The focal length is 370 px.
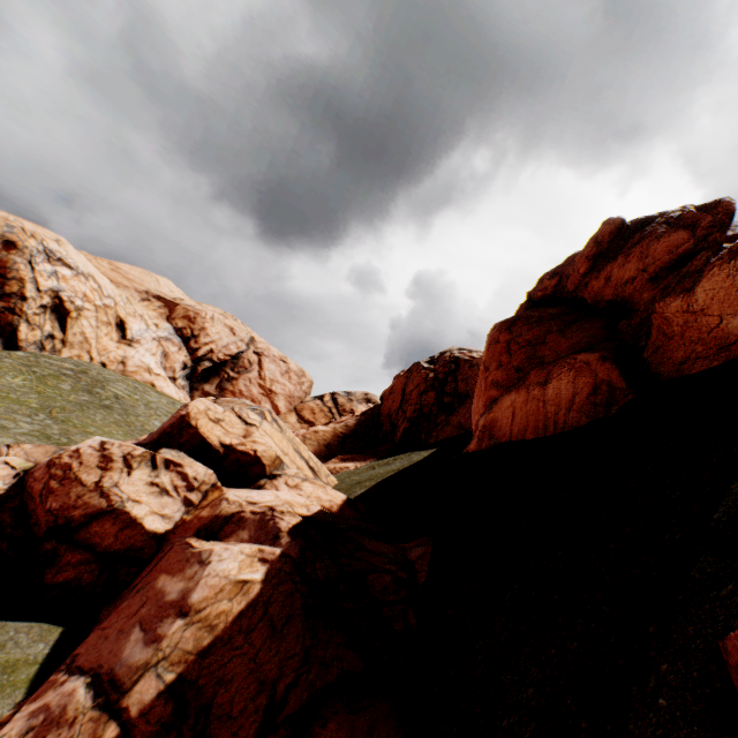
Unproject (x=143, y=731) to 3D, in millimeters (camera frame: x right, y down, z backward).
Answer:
(-3575, 5751, -5852)

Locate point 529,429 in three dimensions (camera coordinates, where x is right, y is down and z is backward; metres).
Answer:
(6.06, 2.28, -13.89)

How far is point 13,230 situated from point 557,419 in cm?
4540

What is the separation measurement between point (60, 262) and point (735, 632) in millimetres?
48500

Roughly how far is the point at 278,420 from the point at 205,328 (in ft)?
131

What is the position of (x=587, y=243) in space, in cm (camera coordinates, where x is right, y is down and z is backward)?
(871, -499, -1470)

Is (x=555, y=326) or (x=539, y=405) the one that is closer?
(x=539, y=405)

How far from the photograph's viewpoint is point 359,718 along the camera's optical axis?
6.39 metres

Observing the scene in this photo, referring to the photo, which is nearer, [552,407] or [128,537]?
[128,537]

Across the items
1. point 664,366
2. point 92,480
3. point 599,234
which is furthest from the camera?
point 599,234

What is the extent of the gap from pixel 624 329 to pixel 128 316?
5178 centimetres

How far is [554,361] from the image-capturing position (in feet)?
45.1

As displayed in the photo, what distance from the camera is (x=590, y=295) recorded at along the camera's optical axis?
14555 mm

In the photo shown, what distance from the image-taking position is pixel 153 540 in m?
11.3

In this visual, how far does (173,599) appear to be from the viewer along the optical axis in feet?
25.8

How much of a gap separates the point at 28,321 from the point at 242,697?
129ft

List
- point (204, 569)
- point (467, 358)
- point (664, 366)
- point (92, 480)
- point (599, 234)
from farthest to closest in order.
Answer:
point (467, 358) > point (599, 234) > point (92, 480) > point (664, 366) > point (204, 569)

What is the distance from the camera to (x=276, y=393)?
64312 mm

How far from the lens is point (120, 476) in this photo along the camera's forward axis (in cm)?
1270

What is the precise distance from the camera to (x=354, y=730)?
6.18 meters

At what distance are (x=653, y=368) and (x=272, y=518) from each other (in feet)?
41.2

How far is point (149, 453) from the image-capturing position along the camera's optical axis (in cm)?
1368

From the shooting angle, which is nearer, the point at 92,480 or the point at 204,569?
the point at 204,569
